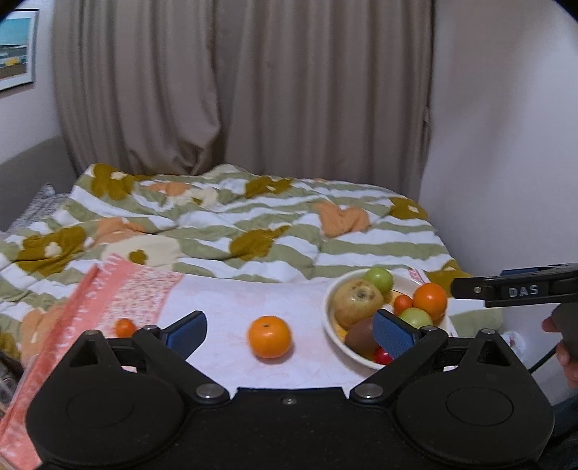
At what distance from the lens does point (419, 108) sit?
114.0 centimetres

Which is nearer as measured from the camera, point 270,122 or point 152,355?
point 152,355

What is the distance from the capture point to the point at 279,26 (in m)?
0.99

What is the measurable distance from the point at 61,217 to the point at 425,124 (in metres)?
1.78

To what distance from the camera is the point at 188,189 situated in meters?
1.12

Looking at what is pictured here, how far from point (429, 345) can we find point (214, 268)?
29.48 inches

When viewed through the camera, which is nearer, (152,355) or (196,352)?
(152,355)

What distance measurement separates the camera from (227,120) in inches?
49.90

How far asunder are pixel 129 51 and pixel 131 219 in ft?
3.09

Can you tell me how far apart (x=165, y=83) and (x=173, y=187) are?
57.9 cm

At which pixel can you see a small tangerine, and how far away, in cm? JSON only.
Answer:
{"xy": [125, 327], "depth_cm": 32.8}

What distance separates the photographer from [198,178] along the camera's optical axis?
1271 mm

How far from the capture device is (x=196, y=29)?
89.9 cm

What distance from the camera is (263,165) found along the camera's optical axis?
1483 mm

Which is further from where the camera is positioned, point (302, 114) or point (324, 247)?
point (302, 114)

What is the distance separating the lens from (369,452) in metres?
0.04

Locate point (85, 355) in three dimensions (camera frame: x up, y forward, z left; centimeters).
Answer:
(-3.8, 7.3, 7.6)

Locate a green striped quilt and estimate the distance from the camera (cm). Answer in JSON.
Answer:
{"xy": [235, 231], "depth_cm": 90.9}

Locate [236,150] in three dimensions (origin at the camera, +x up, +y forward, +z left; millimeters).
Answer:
(558, 1385, 295)
